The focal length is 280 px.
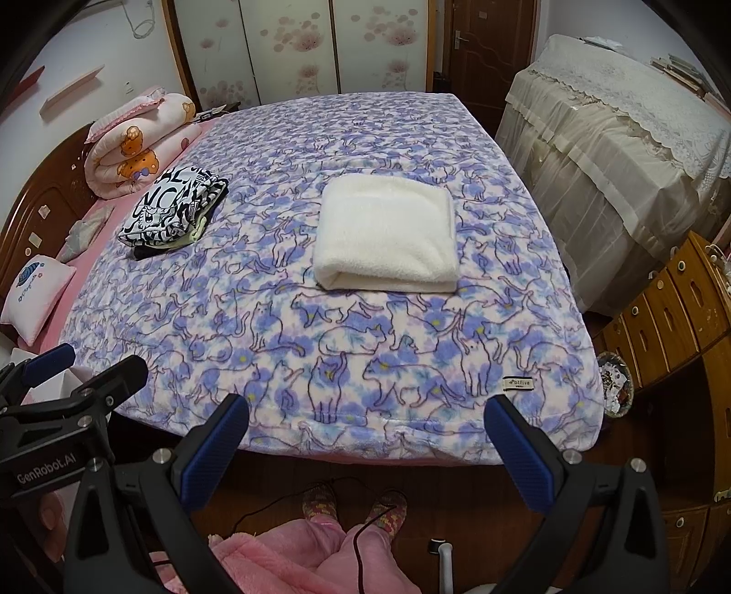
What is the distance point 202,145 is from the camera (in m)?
1.065

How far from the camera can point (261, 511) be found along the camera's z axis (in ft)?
2.512

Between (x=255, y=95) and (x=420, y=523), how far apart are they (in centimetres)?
297.0

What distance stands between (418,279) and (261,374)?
12.62 inches

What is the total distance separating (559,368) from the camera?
402 mm

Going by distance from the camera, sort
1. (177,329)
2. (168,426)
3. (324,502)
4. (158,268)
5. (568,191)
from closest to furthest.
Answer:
(168,426)
(177,329)
(158,268)
(324,502)
(568,191)

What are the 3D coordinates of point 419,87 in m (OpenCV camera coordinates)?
(0.417, -1.800, 1.666)

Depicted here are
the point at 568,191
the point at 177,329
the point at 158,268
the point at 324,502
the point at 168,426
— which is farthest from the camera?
the point at 568,191

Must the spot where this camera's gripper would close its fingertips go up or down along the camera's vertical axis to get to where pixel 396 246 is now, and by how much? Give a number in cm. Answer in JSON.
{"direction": "up", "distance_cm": 16.2}

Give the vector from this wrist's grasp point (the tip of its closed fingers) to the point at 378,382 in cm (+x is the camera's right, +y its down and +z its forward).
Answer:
(1.6, 7.0, 29.8)

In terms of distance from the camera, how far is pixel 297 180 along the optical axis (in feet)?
2.392

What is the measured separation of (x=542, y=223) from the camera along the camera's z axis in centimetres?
58.9

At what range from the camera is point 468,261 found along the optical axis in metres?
0.543

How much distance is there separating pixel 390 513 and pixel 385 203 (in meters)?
0.847

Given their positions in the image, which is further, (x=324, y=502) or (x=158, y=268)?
(x=324, y=502)

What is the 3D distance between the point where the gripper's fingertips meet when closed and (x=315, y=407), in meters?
0.316

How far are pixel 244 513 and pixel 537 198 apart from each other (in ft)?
6.296

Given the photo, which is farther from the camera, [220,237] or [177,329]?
[220,237]

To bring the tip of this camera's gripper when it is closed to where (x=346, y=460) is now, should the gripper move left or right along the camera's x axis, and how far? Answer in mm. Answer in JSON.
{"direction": "left", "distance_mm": 35}

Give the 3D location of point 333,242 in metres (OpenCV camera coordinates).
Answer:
(-0.061, -0.132, 0.506)

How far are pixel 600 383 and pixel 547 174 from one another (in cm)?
115.9

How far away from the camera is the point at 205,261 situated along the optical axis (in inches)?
23.20

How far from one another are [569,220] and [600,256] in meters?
0.263

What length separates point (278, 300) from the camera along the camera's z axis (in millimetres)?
514

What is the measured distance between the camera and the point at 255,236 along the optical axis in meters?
0.616

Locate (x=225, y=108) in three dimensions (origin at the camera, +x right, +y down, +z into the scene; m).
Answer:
(-1.152, -1.684, 1.610)

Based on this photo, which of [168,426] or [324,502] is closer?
[168,426]
